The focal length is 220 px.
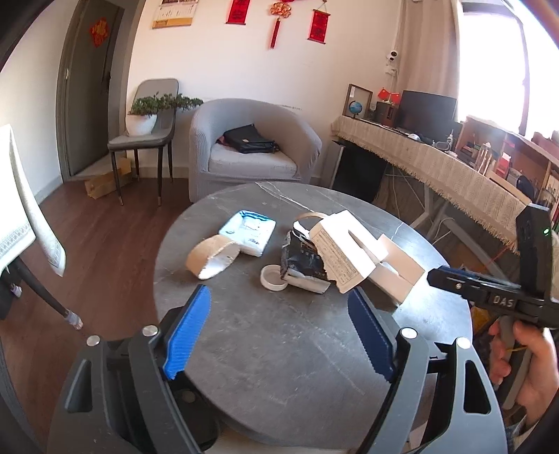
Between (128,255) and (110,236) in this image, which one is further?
(110,236)

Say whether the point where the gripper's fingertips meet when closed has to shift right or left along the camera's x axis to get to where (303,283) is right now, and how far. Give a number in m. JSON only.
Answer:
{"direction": "right", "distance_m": 0.026}

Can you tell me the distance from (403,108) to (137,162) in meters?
2.191

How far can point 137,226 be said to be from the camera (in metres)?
1.023

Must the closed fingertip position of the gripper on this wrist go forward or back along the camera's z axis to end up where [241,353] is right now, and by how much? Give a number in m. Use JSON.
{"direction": "forward", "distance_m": 0.026}

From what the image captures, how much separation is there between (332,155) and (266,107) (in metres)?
0.647

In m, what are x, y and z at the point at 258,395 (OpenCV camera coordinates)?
(-0.015, 0.125, 0.129)

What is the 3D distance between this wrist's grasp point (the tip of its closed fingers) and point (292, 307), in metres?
0.088

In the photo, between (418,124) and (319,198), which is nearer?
(319,198)

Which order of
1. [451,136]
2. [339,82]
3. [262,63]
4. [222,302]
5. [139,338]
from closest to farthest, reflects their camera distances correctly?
[139,338]
[222,302]
[451,136]
[262,63]
[339,82]

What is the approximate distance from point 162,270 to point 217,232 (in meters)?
0.097

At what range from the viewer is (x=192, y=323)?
88 mm

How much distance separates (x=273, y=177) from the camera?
113.4 centimetres

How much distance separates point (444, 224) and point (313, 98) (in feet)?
4.290

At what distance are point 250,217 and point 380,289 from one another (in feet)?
0.653

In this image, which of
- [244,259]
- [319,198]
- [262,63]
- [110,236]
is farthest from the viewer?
[262,63]

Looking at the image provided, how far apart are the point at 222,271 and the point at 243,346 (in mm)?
91

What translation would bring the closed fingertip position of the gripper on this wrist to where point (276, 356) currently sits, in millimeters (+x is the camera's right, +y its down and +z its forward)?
(-1, 71, 30)

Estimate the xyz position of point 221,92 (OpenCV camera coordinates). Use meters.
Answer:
(-0.417, -1.024, 1.301)

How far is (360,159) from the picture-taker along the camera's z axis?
1.518 metres

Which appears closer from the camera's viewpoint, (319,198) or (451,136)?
(319,198)

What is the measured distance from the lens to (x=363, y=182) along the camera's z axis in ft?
5.363

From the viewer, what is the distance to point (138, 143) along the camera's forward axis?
98.0 centimetres

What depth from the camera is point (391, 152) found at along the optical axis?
41.23 inches

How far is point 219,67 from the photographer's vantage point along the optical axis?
3.877 feet

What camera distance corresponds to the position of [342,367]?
157 mm

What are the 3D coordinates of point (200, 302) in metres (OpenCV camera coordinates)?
(-0.040, 0.036, 0.101)
